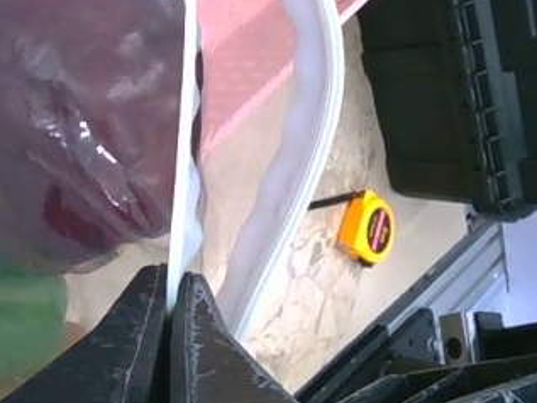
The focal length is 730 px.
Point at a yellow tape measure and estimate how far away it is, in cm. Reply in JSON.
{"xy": [368, 224], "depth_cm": 62.5}
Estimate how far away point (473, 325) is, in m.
0.209
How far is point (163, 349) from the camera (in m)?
0.107
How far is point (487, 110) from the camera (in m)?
0.574
